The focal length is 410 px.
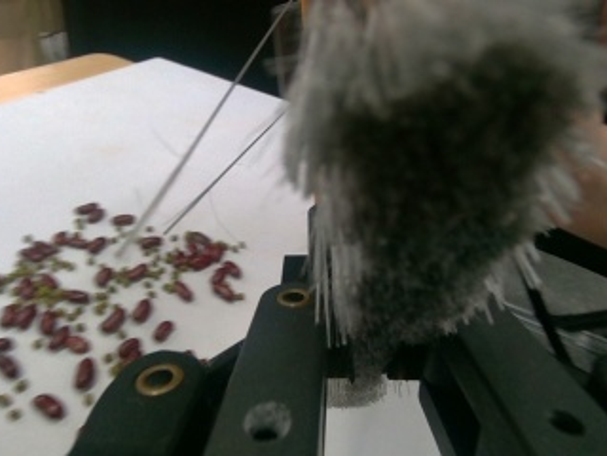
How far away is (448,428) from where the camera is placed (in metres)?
0.07

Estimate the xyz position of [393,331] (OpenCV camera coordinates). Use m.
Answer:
(0.015, 0.017, 0.069)

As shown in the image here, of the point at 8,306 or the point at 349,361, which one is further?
the point at 8,306

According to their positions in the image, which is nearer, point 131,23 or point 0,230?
point 0,230

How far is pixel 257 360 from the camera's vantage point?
2.47 inches

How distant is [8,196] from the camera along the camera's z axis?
305 millimetres

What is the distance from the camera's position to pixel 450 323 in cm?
6.7

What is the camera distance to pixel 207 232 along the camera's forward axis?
31.4cm

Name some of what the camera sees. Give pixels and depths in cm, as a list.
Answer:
- bristles [441, 162]: 4.8 cm

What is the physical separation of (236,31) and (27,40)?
41.68 inches

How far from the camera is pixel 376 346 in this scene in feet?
0.24

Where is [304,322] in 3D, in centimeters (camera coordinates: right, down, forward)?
(0.0, 1.6, 7.2)

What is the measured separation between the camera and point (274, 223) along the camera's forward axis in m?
0.34

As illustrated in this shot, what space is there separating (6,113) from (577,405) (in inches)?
19.46

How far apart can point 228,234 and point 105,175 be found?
124mm

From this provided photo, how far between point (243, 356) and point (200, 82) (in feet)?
1.82

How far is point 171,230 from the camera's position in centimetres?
30.9

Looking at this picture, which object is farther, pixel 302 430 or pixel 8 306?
pixel 8 306
